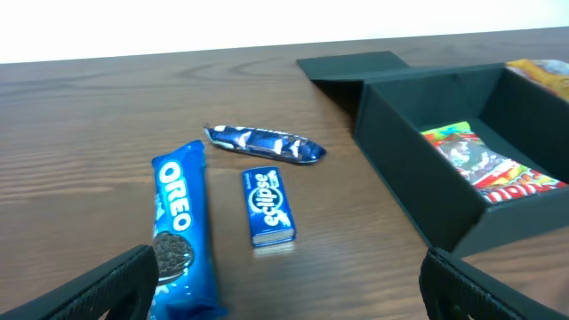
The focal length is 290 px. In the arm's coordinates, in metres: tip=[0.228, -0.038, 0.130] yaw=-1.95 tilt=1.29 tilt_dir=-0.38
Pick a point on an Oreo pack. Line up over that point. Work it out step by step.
Oreo pack: pixel (184, 300)
Going straight down, the gripper lands: below the picture
Offset right in the picture ~ -0.061 m
Offset up in the picture ~ 0.027 m
Picture right, in the arm's axes = (cos(yaw), sin(yaw)) = (cos(-1.95), sin(-1.95)) = (-0.370, -0.929)
Picture up, in the arm's axes = (-sin(yaw), cos(yaw)) = (0.929, -0.370)
Move = offset right * picture right + offset up * picture up = -0.061 * (-0.370, -0.929) + 0.027 * (0.929, -0.370) = (0.048, 0.047) m
New position = tip + move = (0.228, -0.038) + (0.048, 0.047) = (0.276, 0.009) m
Length of the move = sqrt(0.048**2 + 0.047**2) = 0.067 m
Lined up already (within 0.02 m)? 0.067 >= 0.02, so no
